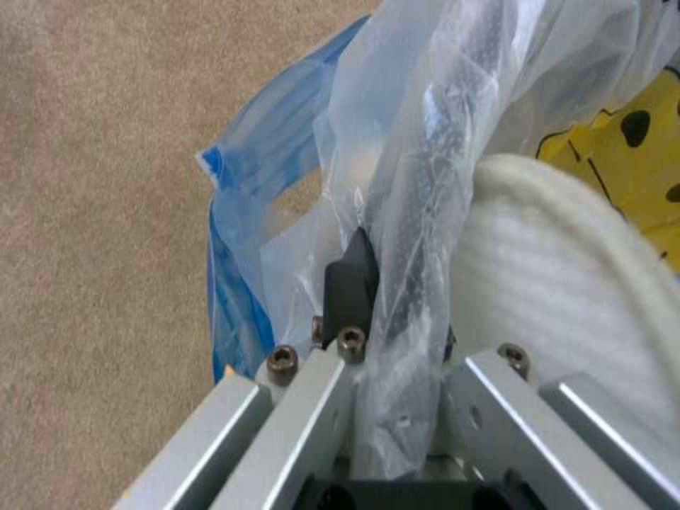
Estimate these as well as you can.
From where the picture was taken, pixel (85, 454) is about 0.327 metres away.
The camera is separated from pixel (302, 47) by 0.512 metres.
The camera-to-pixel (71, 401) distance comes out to 0.330 metres.
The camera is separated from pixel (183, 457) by 0.069 metres.
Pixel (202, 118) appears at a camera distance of 0.434 metres.
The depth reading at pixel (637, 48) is 0.134 metres.
